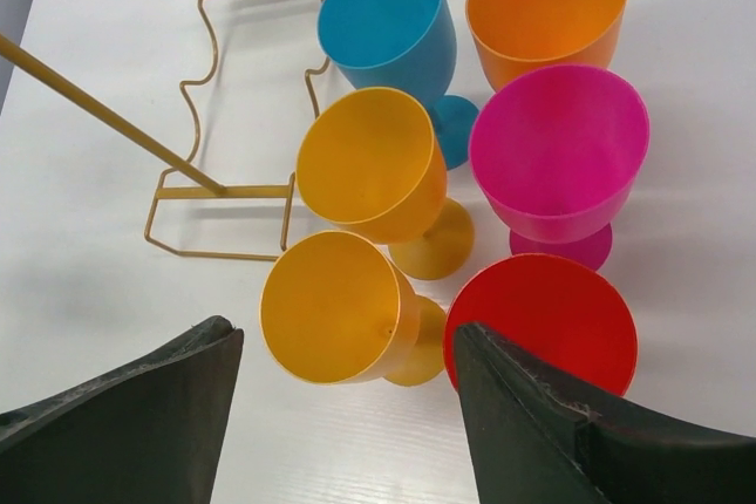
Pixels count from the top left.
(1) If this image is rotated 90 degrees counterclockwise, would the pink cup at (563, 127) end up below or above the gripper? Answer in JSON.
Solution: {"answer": "above"}
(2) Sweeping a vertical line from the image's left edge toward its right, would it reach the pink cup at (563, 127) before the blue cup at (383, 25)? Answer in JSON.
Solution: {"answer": "no"}
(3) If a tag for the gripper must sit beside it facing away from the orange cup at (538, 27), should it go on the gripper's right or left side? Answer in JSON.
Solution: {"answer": "left"}
